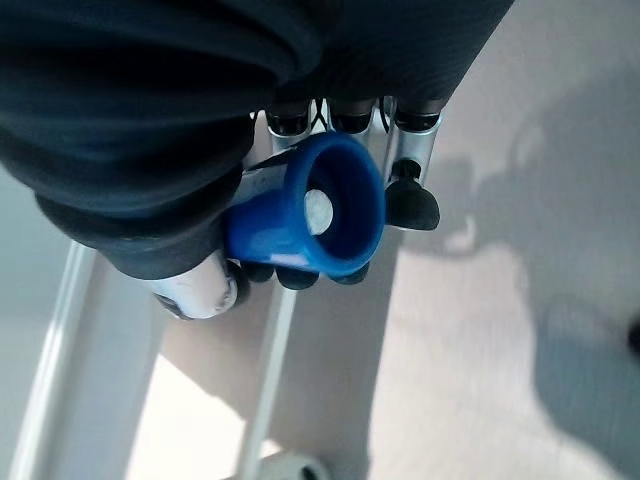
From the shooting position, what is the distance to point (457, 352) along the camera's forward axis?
432mm

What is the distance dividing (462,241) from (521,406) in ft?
0.71

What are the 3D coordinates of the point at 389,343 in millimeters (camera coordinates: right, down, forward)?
(132, 138, 495)

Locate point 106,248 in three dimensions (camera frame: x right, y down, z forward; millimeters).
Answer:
(-38, -1, 60)

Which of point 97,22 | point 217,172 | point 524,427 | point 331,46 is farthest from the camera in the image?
point 524,427

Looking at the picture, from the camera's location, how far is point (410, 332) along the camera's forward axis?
47.5 cm

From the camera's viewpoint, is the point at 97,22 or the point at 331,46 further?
the point at 331,46

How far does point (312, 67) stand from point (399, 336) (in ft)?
1.56

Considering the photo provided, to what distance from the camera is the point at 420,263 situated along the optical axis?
483 mm

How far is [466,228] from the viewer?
0.45 metres

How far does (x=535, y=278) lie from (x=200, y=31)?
1.528 ft

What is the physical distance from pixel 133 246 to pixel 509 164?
494mm

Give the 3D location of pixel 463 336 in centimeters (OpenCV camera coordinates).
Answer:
(21.5, 11.1, 43.1)

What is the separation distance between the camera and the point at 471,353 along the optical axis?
42.1 cm

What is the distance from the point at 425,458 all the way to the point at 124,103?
530 millimetres

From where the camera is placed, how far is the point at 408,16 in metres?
0.07

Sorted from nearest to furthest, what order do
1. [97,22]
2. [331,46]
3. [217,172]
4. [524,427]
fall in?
[97,22]
[217,172]
[331,46]
[524,427]

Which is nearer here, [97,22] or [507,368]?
[97,22]

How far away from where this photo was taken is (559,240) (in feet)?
1.26

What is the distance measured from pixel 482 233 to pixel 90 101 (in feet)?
1.58

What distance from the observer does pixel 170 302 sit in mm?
103

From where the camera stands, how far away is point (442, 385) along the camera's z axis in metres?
0.44

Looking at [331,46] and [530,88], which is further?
[530,88]
